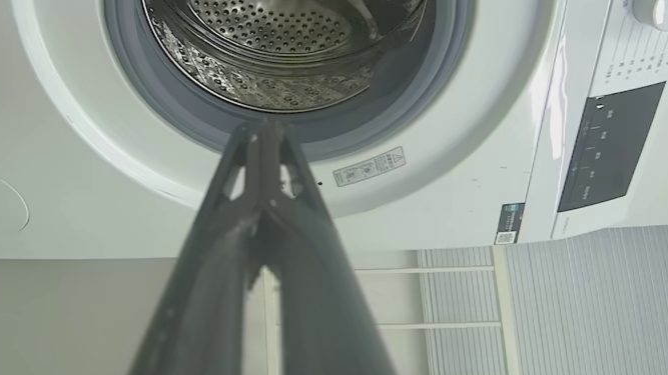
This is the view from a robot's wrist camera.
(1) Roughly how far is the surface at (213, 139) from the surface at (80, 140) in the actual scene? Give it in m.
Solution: 0.146 m
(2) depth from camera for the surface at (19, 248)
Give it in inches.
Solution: 24.7 in
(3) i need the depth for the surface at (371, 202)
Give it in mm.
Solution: 588 mm
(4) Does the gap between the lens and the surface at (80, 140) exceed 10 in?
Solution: yes
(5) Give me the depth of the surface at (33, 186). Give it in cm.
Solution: 55.2 cm
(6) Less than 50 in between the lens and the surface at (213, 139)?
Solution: yes
